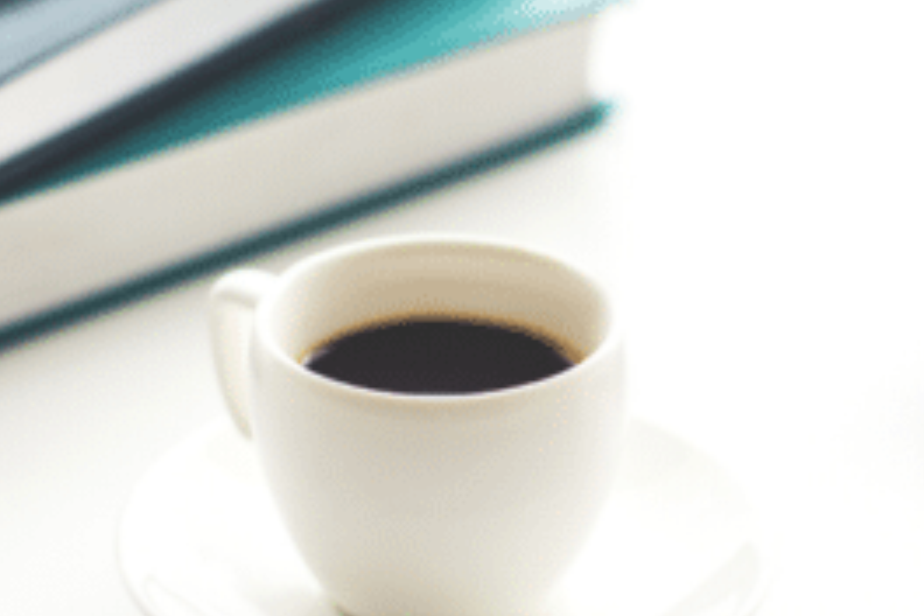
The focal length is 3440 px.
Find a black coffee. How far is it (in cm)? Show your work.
Pixel: (439, 358)
Opposite edges: (306, 358), (572, 358)
Span in the image = 572 − 306 = 266 px
True span ≈ 5.0 cm
Depth = focal length × true span ÷ span in the image = 3440 × 5.0 ÷ 266 = 64.7 cm
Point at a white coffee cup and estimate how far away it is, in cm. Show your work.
Pixel: (428, 456)
Opposite edges: (292, 267), (554, 582)
Span in the image = √((554 − 292)² + (582 − 267)²) = 410 px
True span ≈ 7.4 cm
Depth = focal length × true span ÷ span in the image = 3440 × 7.4 ÷ 410 = 62.1 cm
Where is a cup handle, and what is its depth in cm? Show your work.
Pixel: (236, 337)
Opposite edges: (239, 271), (243, 435)
Span in the image = √((243 − 239)² + (435 − 271)²) = 164 px
True span ≈ 3.1 cm
Depth = focal length × true span ÷ span in the image = 3440 × 3.1 ÷ 164 = 65.0 cm
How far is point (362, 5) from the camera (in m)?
0.840
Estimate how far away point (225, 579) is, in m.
0.652
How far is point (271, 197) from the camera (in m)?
0.800
